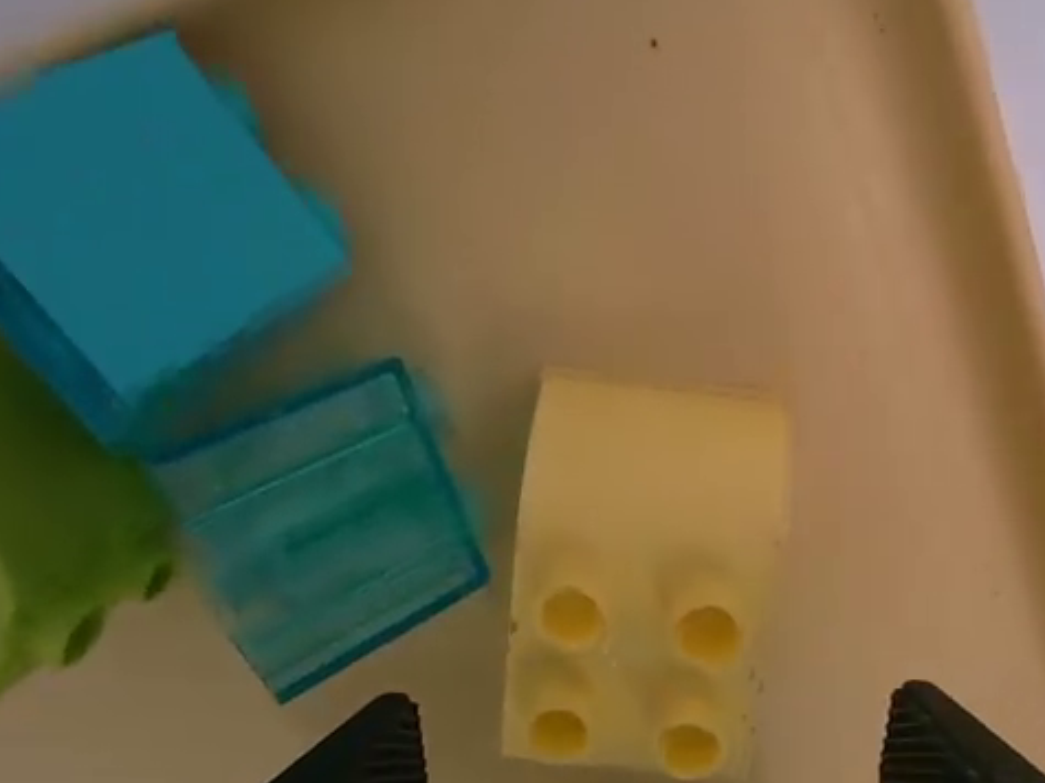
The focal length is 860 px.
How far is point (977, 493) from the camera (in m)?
0.121
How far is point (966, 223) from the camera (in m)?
0.110
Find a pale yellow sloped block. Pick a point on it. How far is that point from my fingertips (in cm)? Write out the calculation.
Where the fingertips would meet: pixel (656, 735), depth ≈ 9.5 cm
Pale yellow sloped block: pixel (652, 484), depth ≈ 10.4 cm
Forward = object depth − fingertip depth = 10.4 − 9.5 = 0.9 cm
Right of the fingertips ≈ -0.1 cm
Down from the fingertips ≈ -2.7 cm
Total distance = √(forward² + right² + down²) = √(0.9² + (-0.1)² + (-2.7)²) = 2.8 cm
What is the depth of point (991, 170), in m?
0.109
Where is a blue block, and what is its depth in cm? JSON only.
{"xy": [139, 218], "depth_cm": 8.9}
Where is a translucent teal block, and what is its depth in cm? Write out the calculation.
Position in the image: (326, 528)
Edge pixels: (207, 587), (451, 476)
Size in pixels = √((451 − 207)² + (587 − 476)²) = 268 px
True size ≈ 3.2 cm
Depth = focal length × true size / size in pixels = 860 × 3.2 / 268 = 10.3 cm
